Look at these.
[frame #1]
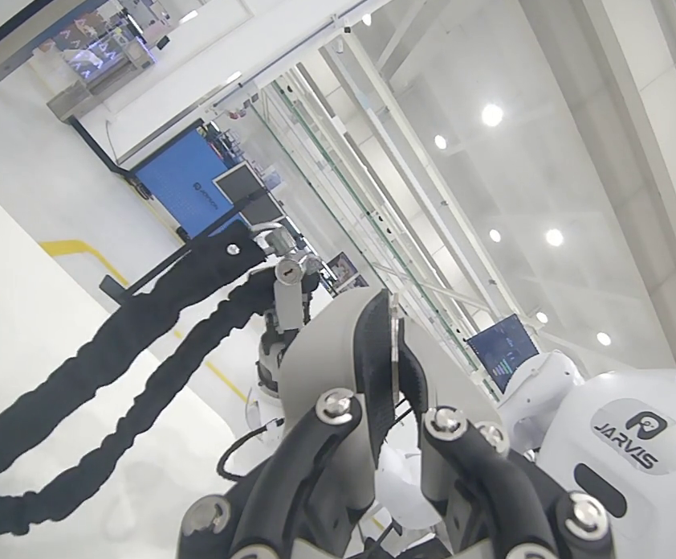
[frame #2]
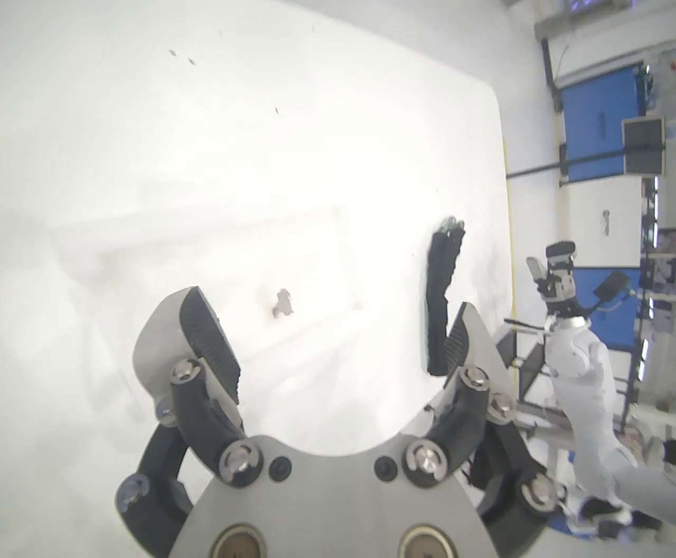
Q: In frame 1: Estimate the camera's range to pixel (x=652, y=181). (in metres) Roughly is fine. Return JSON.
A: {"estimate_m": 3.6}
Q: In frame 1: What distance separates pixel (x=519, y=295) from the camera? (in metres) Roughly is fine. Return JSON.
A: {"estimate_m": 6.1}
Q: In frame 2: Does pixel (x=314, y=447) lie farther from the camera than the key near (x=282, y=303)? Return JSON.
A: {"estimate": true}
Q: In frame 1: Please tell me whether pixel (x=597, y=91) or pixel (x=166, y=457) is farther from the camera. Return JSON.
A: {"estimate": "pixel (x=597, y=91)"}
